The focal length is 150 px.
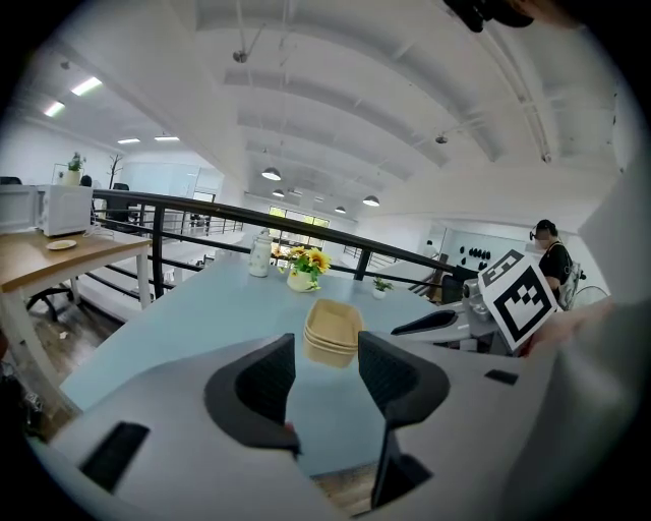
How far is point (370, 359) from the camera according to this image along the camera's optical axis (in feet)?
0.25

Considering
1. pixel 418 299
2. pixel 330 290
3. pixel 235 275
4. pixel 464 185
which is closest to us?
pixel 235 275

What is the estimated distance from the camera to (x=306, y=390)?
7.70 inches

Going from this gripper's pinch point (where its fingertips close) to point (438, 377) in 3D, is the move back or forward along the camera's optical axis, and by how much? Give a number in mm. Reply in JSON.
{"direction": "back", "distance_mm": 70}

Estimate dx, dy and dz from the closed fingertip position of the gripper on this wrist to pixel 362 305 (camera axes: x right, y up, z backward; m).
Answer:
(0.129, -0.123, -0.466)

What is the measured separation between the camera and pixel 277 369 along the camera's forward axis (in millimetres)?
79

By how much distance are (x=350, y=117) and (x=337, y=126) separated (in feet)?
1.40

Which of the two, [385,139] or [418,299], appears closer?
[418,299]

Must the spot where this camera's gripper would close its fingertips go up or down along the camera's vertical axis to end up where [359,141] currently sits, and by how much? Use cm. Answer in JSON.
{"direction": "up", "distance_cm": 313.8}

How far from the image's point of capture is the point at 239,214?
760 mm

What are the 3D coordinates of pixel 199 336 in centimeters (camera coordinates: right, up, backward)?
(-23.7, -14.2, -22.1)

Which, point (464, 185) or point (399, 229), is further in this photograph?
point (399, 229)

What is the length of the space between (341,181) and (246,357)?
19.538 ft

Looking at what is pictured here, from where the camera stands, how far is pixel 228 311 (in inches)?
12.67

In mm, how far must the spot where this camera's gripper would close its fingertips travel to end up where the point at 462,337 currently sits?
137

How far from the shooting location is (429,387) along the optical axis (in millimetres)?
37

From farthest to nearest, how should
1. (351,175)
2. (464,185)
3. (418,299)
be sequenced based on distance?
(351,175) > (464,185) > (418,299)

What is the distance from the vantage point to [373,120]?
264.5 centimetres

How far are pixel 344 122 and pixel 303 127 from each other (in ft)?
3.38

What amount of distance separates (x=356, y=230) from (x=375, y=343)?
6.42 m

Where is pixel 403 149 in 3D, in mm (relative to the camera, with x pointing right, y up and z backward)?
(1961, 2880, -3236)

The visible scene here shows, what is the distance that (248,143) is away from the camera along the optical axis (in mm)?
3695

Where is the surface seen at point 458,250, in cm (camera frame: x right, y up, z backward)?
(458.1, 33.4, -444.6)

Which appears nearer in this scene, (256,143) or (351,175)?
(256,143)

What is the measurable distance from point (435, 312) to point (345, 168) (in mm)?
5303

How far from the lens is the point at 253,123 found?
2953 millimetres

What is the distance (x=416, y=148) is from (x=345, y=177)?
98.51 inches
